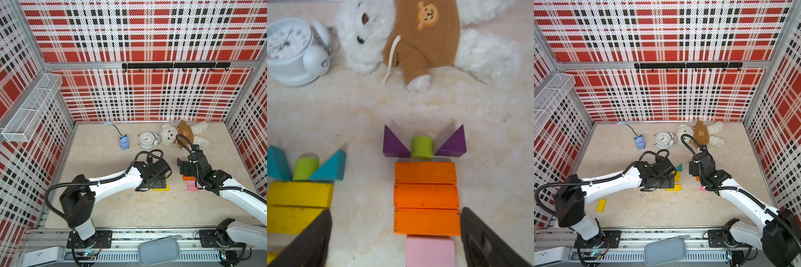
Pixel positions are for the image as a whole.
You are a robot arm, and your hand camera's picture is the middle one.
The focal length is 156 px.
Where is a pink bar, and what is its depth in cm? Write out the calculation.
Position in the image: (430, 251)
Endpoints: (406, 253), (455, 253)
Span in pixels = 455 - 406 = 49 px
Actual span ≈ 6.0 cm
Depth = focal length · actual span / span in pixels = 156 · 6.0 / 49 = 19.1 cm
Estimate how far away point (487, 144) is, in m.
0.253
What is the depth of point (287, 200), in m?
0.221
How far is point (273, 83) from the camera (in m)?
0.311
